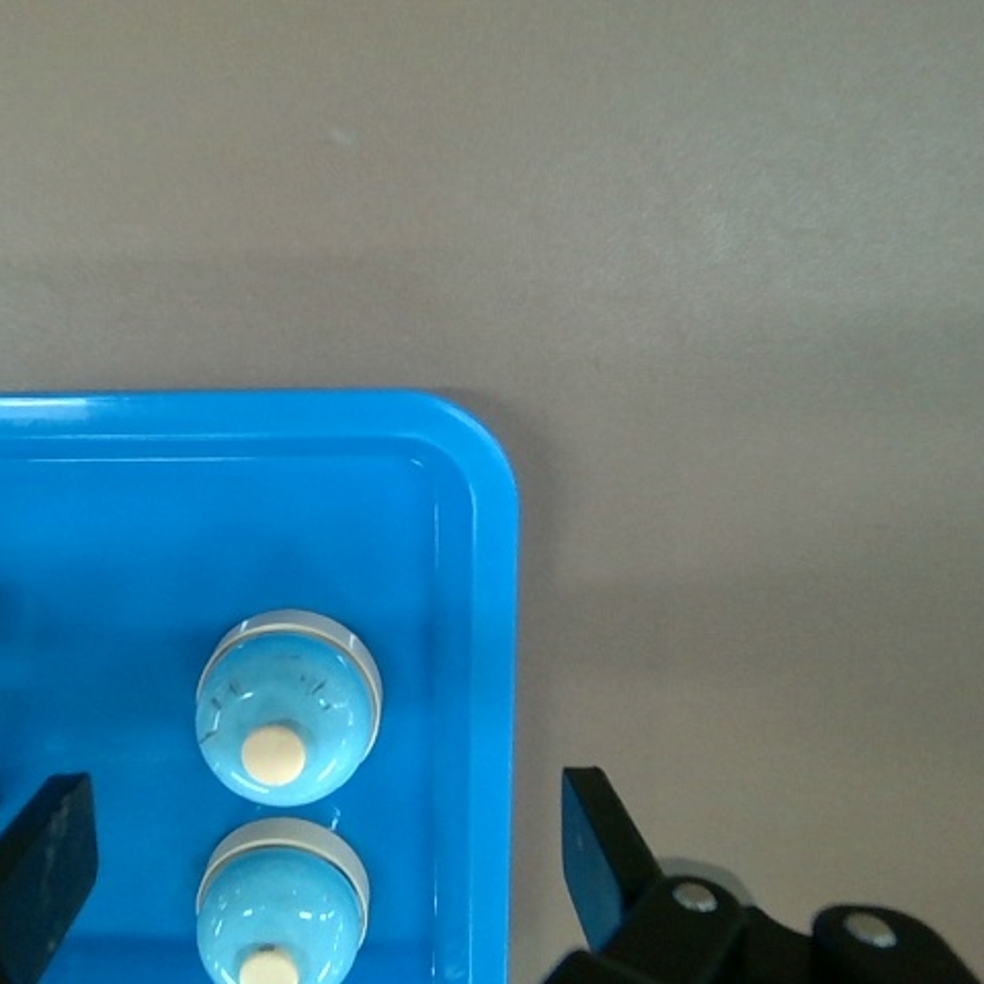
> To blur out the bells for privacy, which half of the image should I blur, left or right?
left
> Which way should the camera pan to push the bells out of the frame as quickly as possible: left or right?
right
